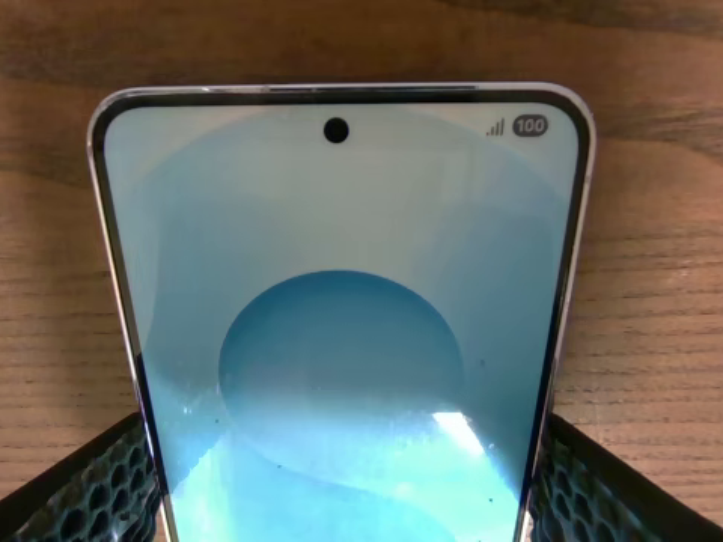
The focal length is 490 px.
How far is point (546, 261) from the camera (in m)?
0.072
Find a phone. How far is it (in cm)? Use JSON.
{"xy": [342, 219], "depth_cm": 7.0}
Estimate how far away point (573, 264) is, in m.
0.077
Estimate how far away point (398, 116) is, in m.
0.065
